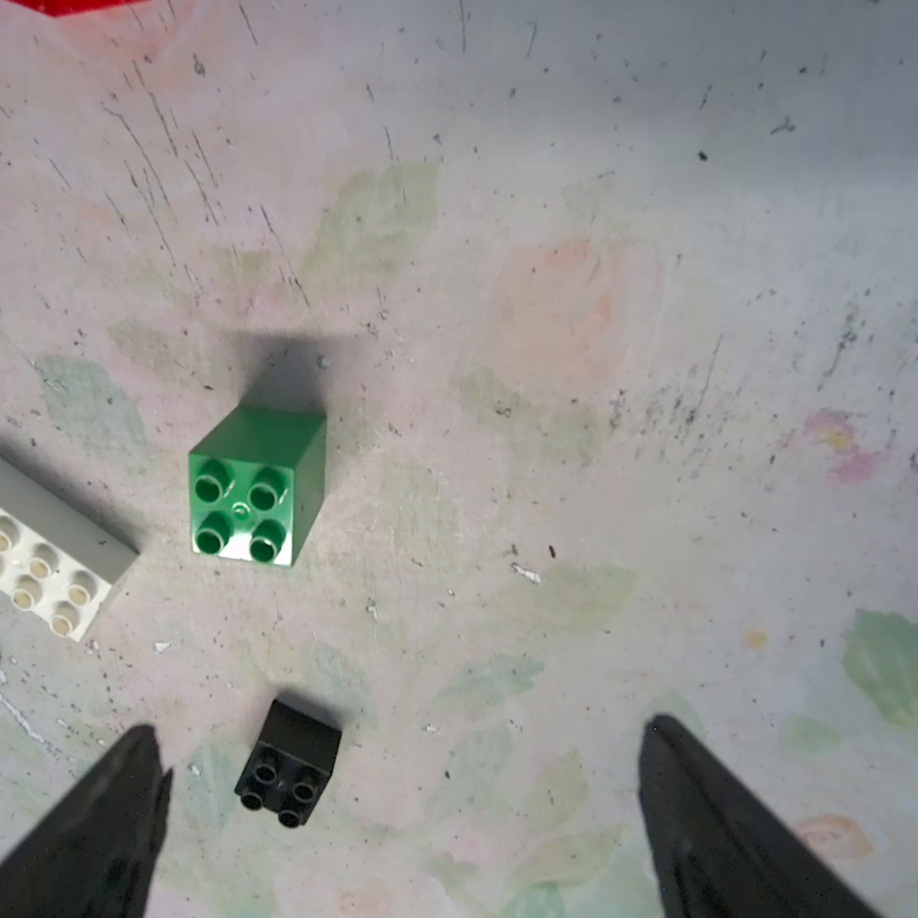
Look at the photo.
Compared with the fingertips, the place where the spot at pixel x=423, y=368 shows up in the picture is higher.
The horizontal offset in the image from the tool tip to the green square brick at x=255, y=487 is 1.5 in left.
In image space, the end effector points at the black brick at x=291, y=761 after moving down.
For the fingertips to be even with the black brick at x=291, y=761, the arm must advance 3.4 in.
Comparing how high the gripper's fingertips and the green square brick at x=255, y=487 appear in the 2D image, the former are lower.
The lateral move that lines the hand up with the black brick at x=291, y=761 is 1.5 in left.
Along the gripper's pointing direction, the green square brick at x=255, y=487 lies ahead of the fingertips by 3.1 in.
